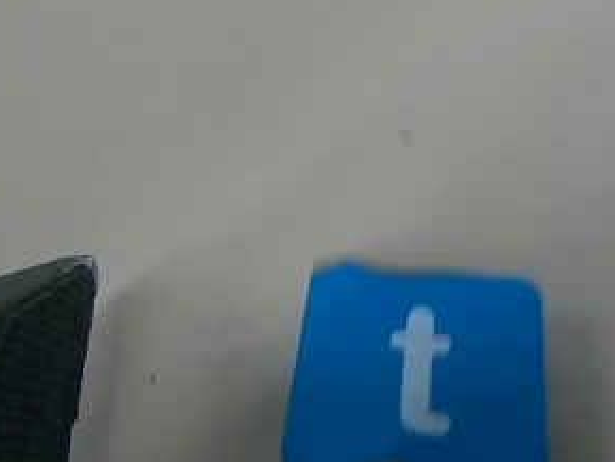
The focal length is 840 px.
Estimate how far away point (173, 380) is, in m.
0.108
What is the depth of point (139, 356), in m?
0.111
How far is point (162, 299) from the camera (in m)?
0.116
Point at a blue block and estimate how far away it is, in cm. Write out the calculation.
Position in the image: (420, 369)
Edges: (293, 379), (543, 404)
Size in pixels = √((543 − 293)² + (404 − 379)²) = 251 px
True size ≈ 3.0 cm
Distance = focal length × true size / size in pixels = 840 × 3.0 / 251 = 10.0 cm
